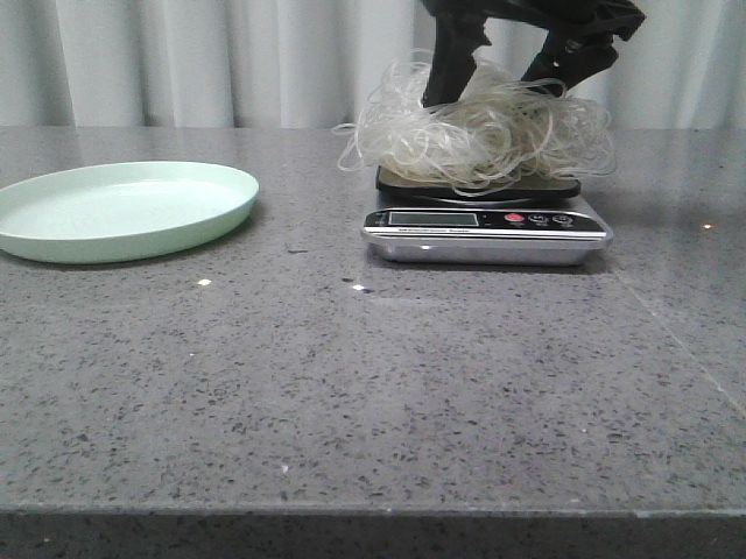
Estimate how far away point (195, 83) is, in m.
0.745
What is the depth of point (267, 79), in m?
0.796
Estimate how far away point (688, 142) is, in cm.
76.4
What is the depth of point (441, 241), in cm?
32.5
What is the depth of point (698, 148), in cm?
76.9
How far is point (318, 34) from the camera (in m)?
0.747
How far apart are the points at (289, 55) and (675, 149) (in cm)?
52.5
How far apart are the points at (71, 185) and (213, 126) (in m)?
0.331
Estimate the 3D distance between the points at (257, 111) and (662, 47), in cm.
56.6
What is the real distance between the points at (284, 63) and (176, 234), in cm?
46.2
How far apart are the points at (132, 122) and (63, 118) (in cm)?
14.8
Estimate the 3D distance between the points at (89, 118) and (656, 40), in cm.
77.5
